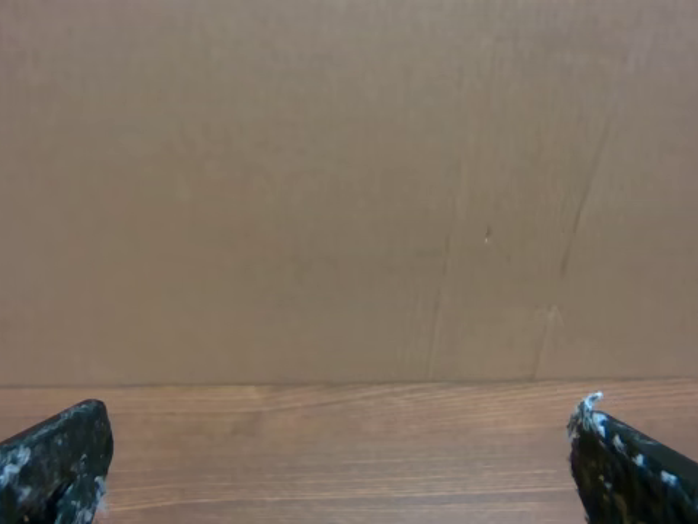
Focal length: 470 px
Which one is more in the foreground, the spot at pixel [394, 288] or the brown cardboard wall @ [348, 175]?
brown cardboard wall @ [348, 175]
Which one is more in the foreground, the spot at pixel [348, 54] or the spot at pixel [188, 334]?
spot at pixel [348, 54]
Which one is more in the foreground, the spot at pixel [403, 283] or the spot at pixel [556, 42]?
spot at pixel [556, 42]
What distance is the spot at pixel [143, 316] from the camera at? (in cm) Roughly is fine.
59
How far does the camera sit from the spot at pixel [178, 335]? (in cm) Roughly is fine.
60
